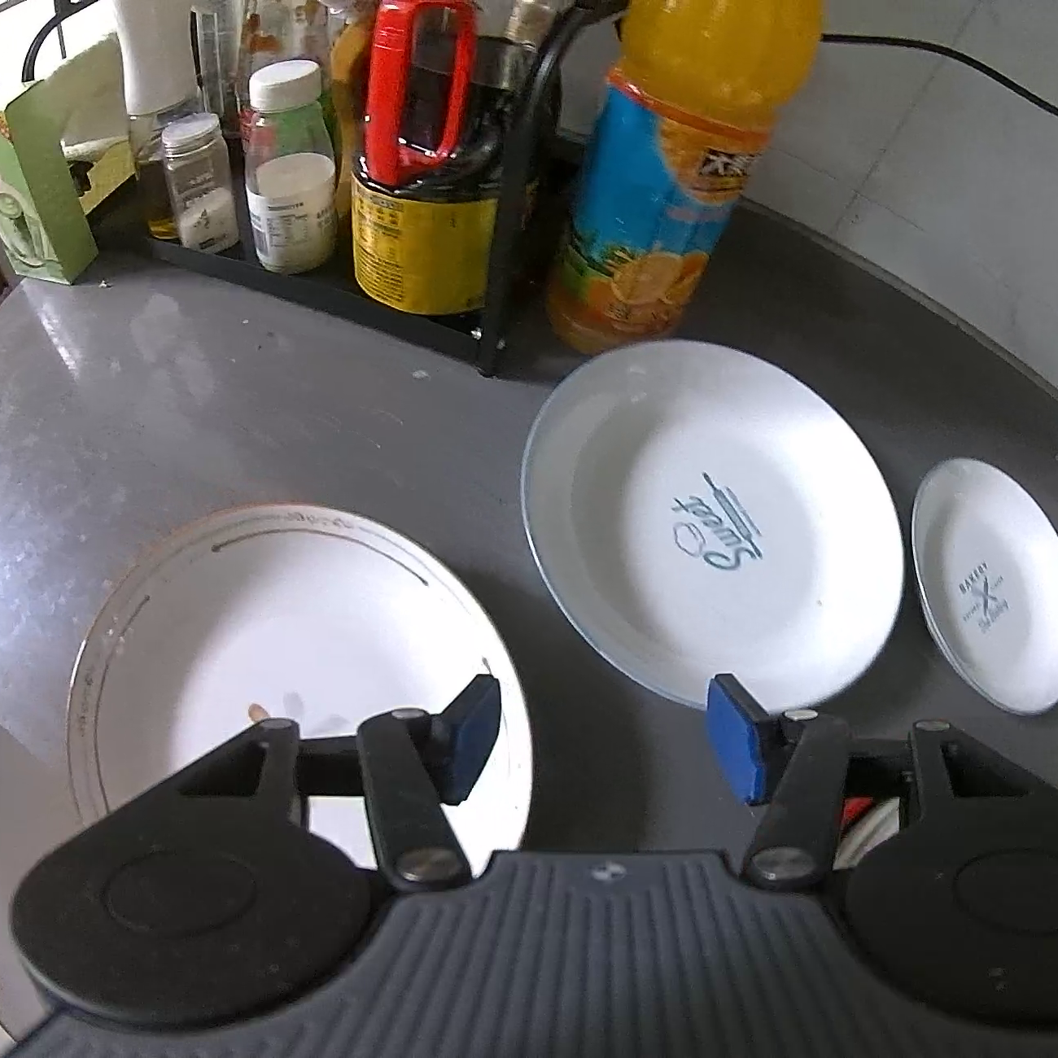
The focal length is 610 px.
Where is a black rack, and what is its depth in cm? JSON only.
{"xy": [470, 336], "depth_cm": 30.7}
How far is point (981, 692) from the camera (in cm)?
30.0
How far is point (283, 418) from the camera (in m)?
0.291
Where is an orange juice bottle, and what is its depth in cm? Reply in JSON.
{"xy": [701, 79], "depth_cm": 19.0}
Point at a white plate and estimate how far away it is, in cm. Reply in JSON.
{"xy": [710, 519], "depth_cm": 32.3}
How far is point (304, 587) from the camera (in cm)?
24.5
